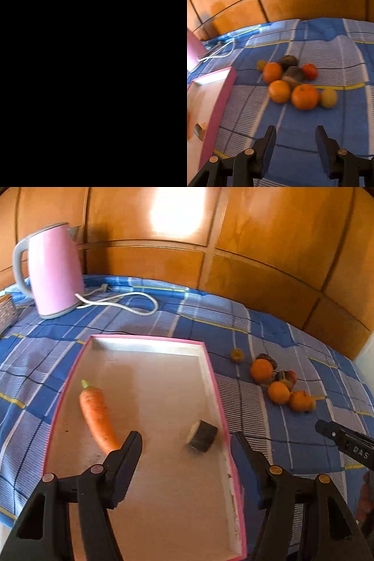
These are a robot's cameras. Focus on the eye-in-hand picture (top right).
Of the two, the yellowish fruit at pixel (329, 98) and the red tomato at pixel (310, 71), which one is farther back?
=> red tomato
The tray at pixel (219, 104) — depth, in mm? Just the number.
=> 201
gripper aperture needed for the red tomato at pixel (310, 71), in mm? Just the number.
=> 24
